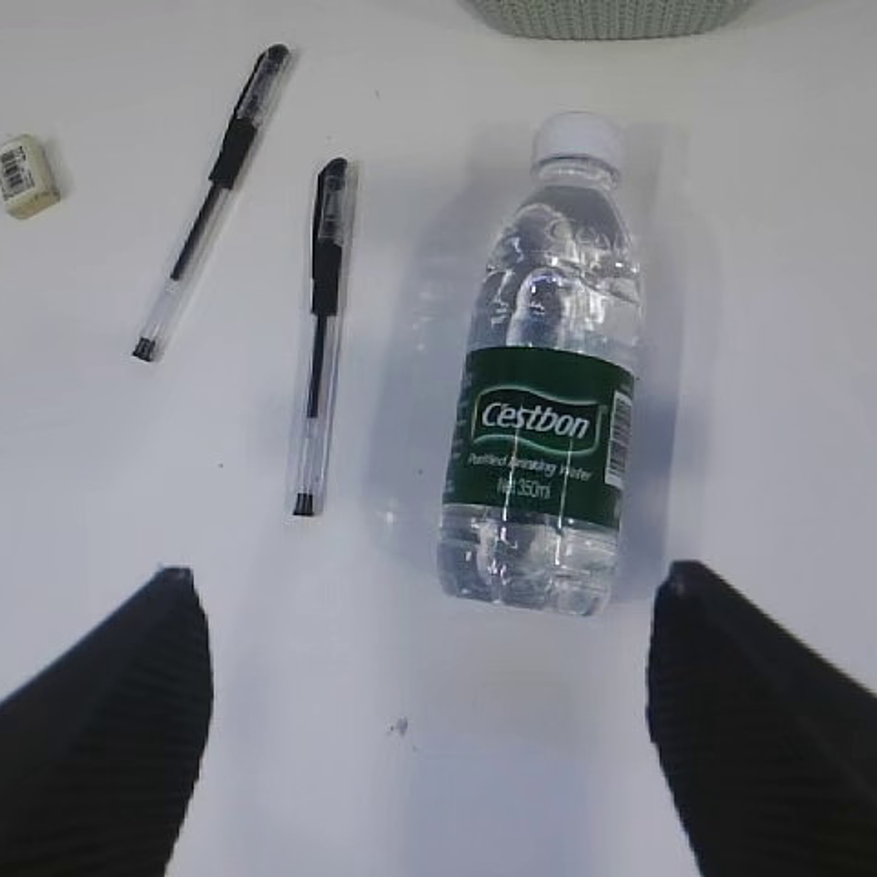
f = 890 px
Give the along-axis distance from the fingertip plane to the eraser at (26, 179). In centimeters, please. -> 30.8cm
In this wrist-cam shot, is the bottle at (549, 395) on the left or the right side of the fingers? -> Right
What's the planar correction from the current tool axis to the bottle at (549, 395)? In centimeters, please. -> Right by 4.3cm and down by 4.2cm
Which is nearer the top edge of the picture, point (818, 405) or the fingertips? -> Point (818, 405)
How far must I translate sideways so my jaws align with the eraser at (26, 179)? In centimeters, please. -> Left by 16.8cm
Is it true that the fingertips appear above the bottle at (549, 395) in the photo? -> No
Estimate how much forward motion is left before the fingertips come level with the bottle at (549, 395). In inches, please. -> 6.3in
